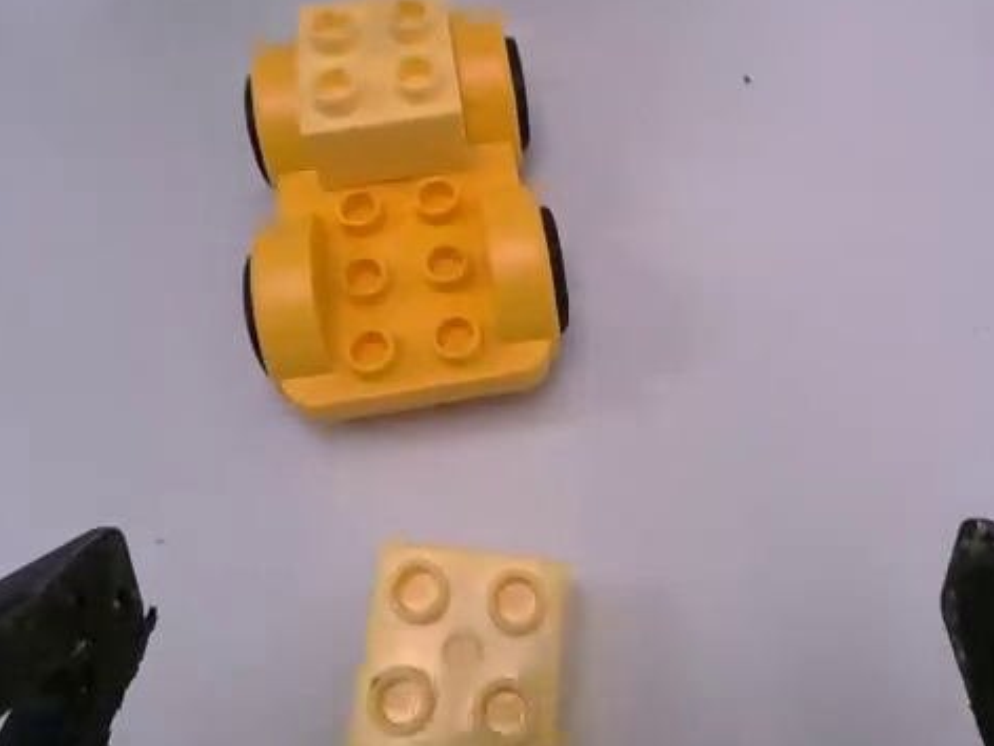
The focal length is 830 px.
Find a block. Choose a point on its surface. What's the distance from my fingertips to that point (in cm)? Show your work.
Where the fingertips would meet: at (543, 572), depth ≈ 9.5 cm
Block: at (458, 679), depth ≈ 12.7 cm
Forward = object depth − fingertip depth = 12.7 − 9.5 = 3.2 cm
Right of the fingertips ≈ -1.3 cm
Down from the fingertips ≈ 2.9 cm
Straight-line distance = √(forward² + right² + down²) = √(3.2² + (-1.3)² + 2.9²) = 4.5 cm
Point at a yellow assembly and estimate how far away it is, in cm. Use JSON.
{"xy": [405, 285], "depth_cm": 16.3}
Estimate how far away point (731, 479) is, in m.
0.16
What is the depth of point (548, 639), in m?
0.13
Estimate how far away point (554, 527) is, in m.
0.16
